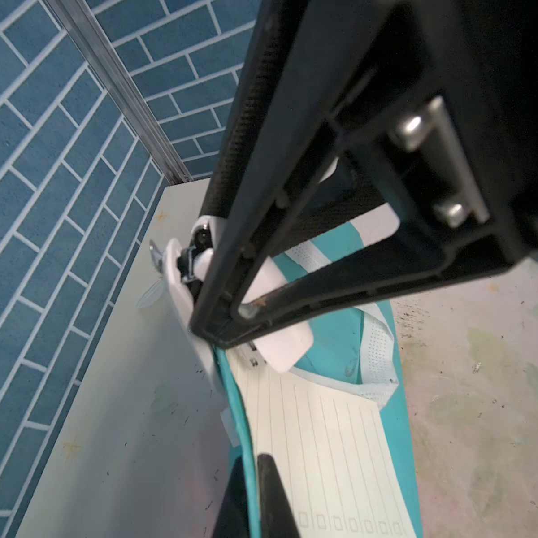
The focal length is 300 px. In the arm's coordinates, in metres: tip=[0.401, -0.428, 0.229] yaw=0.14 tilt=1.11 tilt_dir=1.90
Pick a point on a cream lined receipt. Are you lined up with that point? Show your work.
Cream lined receipt: at (331, 443)
Going straight down, the gripper lands at: (344, 491)
Error right in the image ≈ 0.019 m (measured in the arm's xy plane; from this camera angle, the point appears left of the landing spot)
Error up in the image ≈ 0.010 m
Image right, in the arm's axes = (cos(yaw), sin(yaw)) = (cos(0.14), sin(0.14)) = (0.990, 0.140)
Image up, in the arm's axes = (-sin(yaw), cos(yaw)) = (-0.140, 0.990)
Move = error right × image right + error up × image up = 0.019 × (0.990, 0.140) + 0.010 × (-0.140, 0.990) = (0.017, 0.013) m
New position = tip + move = (0.401, -0.428) + (0.017, 0.013) = (0.418, -0.415) m
Distance to move = √(0.017² + 0.013²) = 0.021 m
Lined up (within 0.02 m)? 0.021 ≥ 0.02, so no
